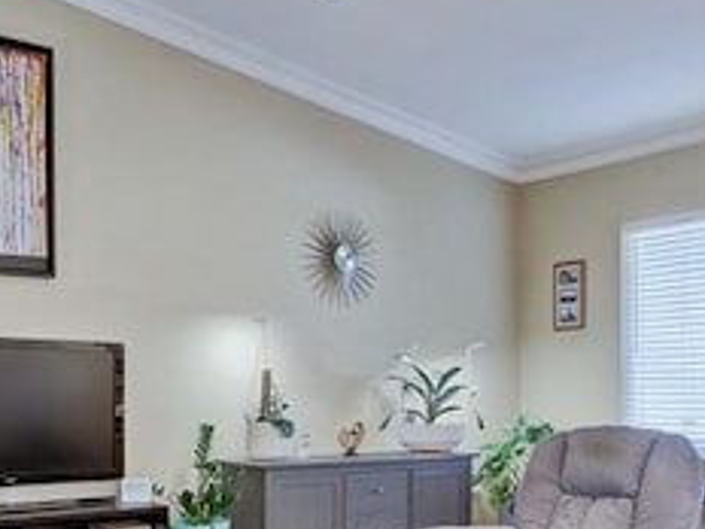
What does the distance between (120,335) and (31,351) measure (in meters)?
0.55

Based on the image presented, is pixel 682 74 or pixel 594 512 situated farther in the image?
pixel 682 74

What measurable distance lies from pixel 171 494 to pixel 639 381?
300cm

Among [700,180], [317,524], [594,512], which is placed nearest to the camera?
[594,512]

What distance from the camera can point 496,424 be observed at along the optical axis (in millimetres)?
6059

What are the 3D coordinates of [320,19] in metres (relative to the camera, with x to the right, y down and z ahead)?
(-0.16, -1.12, 4.51)

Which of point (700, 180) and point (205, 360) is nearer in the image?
point (205, 360)

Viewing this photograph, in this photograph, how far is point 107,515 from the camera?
11.8 feet

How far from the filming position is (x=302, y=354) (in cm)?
497

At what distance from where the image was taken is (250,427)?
4.62 m

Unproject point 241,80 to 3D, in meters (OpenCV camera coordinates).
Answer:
(-0.59, -0.92, 4.93)

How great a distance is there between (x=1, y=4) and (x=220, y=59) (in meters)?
1.11

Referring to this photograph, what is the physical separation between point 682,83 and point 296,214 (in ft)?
7.08

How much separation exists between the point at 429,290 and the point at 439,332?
0.28m

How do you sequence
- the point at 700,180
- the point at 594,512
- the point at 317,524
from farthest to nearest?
the point at 700,180, the point at 317,524, the point at 594,512

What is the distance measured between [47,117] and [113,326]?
972 mm

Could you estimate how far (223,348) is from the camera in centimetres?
463

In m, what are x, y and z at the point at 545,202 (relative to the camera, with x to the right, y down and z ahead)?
(1.31, -0.38, 6.34)

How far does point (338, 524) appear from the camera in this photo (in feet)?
14.6

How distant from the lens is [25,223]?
4.00 meters

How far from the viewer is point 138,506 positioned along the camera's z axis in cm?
372

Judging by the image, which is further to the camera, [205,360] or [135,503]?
[205,360]

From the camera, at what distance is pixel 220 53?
481 cm
